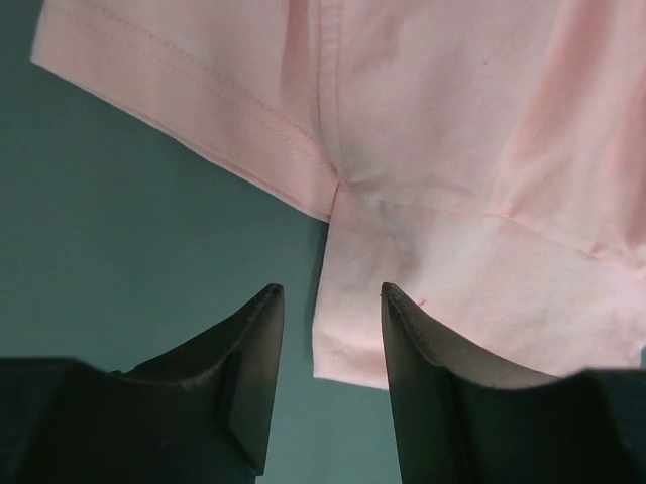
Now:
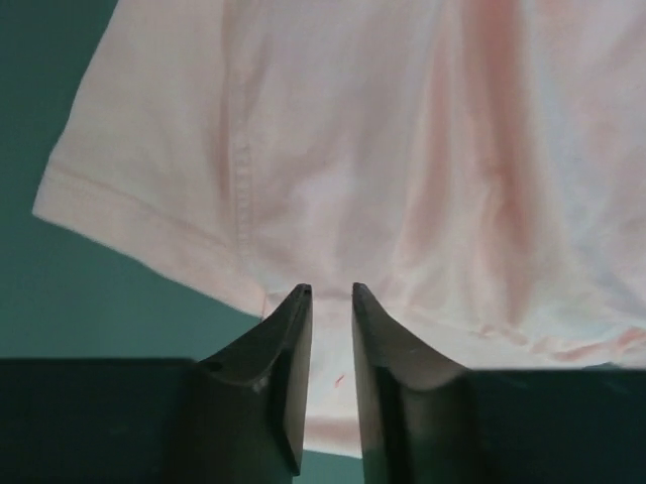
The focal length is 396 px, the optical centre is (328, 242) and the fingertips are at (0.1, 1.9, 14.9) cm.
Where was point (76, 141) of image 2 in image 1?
out of view
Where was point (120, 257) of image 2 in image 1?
[153, 132]
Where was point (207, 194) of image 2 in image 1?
[273, 38]
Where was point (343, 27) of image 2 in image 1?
out of view
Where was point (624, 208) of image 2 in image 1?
out of view
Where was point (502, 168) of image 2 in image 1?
out of view
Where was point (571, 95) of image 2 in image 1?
out of view
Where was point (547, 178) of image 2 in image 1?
out of view
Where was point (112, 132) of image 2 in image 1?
out of view
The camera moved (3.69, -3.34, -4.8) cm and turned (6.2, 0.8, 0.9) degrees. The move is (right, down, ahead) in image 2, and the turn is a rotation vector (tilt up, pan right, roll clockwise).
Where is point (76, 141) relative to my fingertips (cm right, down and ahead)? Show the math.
Match in image 1: out of view, so can't triangulate
Depth by eye ≈ 18.4 cm
Right of the camera ≈ -11.9 cm
Down from the camera ≈ -4.8 cm
Offset = (right, down, depth) - fingertips = (-11.9, -4.8, 18.4) - (0.1, 1.9, 14.9) = (-12.0, -6.7, 3.5) cm
Between the fingers? no
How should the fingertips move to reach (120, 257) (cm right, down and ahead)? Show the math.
Match in image 1: (153, 132)
Lens distortion: small
Corrected for the turn = (153, 132) rotated by (-6.2, -0.8, -0.9) degrees = (149, 179)
Shift in y = 179 - 257 = -78 px
Pixels from centre = 179 - 242 = -63 px
Depth = (focal length * move down - pixels from centre * move ahead) / shift = (396 * (-3.34) - (-63) * (-4.8)) / (-78) = (-1322.64 - 302.4) / (-78) = -1625.04 / (-78) = 20.8 cm
Right of the camera = (x - centre x) * depth / focal length = (120 - 328) * 20.8 / 396 = -10.9 cm
Down from the camera = (y - centre y) * depth / focal length = (257 - 242) * 20.8 / 396 = 0.8 cm
Offset = (right, down, depth) - fingertips = (-10.9, 0.8, 20.8) - (0.1, 1.9, 14.9) = (-11.0, -1.1, 5.9) cm
Between the fingers? no
